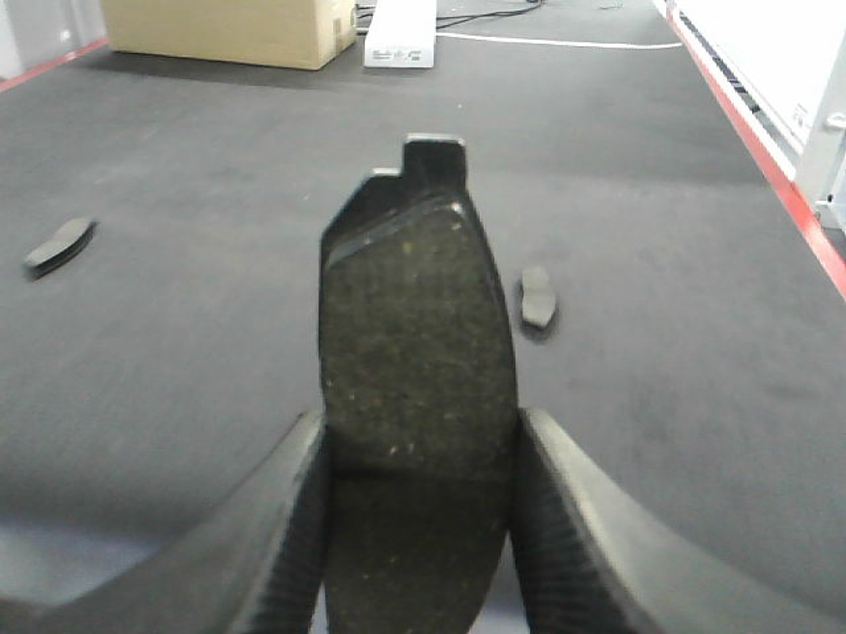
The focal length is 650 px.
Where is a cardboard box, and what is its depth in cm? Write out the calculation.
Position in the image: (298, 33)
Endpoints: (109, 35), (354, 35)
Span in pixels = 354 - 109 = 245 px
Real span: about 50.0 cm
Depth = focal length * real span / span in pixels = 650 * 50.0 / 245 = 132.7 cm
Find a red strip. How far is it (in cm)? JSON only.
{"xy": [95, 45], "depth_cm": 142.5}
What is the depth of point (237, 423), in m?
0.522
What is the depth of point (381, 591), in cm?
14.6
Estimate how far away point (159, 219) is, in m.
0.785
